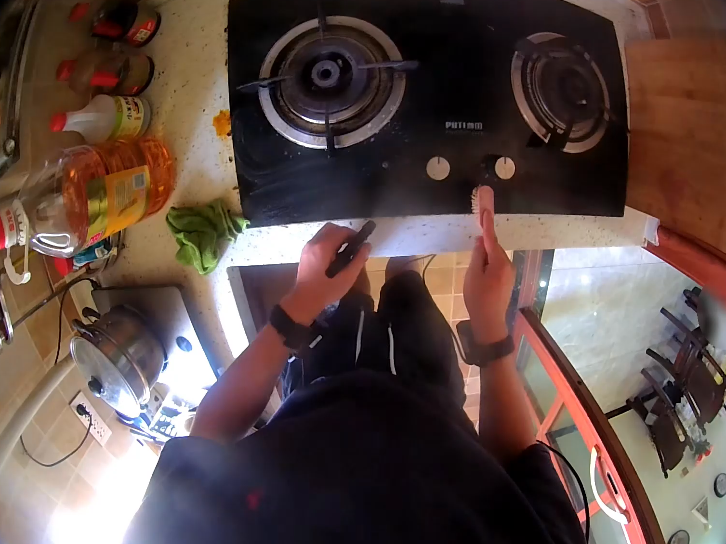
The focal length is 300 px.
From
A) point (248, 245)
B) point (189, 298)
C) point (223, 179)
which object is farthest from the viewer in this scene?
point (189, 298)

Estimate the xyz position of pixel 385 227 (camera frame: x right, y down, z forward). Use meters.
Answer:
(0.037, -0.072, 0.475)

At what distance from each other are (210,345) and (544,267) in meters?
1.448

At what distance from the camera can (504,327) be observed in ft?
1.242

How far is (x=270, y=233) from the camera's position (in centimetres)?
48.7

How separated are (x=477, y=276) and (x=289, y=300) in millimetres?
261

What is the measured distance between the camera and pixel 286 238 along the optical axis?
0.488 m

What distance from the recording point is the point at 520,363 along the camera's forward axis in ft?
4.413

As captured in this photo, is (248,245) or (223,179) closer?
(223,179)

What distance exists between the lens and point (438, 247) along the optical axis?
485 mm

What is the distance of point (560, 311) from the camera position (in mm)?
1383

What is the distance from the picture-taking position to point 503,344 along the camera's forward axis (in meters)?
0.369

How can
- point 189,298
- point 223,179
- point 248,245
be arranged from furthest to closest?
point 189,298 → point 248,245 → point 223,179

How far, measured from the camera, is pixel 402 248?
19.23 inches

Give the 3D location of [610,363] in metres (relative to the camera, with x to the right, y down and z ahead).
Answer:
(1.867, 0.694, 1.575)

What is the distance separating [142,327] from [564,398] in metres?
1.378

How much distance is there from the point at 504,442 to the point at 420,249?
33.1 cm

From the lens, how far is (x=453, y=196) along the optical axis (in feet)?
1.471

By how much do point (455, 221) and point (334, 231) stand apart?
0.203 metres

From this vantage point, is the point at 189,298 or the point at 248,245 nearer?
the point at 248,245

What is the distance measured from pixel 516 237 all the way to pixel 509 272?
0.139m

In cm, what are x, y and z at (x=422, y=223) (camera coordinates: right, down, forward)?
(9.5, -7.8, 46.9)
